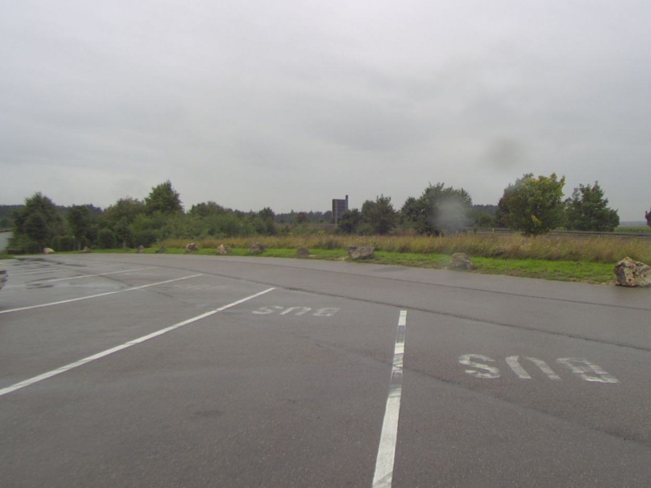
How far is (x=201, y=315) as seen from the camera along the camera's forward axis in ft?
29.7

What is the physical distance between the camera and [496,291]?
474 inches

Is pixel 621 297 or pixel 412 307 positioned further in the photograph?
pixel 621 297

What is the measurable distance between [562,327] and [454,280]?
650 centimetres

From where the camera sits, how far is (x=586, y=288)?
12.0 meters

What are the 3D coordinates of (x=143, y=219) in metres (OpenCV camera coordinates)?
(-23.80, -3.09, 69.04)

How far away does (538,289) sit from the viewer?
12.1 metres

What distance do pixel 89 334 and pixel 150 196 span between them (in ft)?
256

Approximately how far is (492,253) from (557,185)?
28950mm

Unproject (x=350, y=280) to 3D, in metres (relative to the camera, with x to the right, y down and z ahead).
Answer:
(0.75, 1.02, 15.02)

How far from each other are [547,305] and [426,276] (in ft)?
17.9

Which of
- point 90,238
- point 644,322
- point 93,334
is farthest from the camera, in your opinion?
point 90,238

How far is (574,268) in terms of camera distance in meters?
15.1

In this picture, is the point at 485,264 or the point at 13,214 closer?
the point at 485,264

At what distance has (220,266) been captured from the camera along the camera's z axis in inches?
815

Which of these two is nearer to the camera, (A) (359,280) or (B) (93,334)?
(B) (93,334)

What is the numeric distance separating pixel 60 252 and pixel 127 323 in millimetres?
54258

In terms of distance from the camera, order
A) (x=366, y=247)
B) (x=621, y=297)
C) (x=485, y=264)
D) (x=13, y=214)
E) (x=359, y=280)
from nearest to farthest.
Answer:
(x=621, y=297) < (x=359, y=280) < (x=485, y=264) < (x=366, y=247) < (x=13, y=214)

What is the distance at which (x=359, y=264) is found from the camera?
19.4 metres

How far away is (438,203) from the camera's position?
64000mm

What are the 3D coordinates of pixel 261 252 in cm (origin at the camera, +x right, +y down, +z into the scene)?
(-363, 47, 2976)

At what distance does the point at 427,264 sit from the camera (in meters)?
18.5

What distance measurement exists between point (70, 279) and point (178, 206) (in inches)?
2615
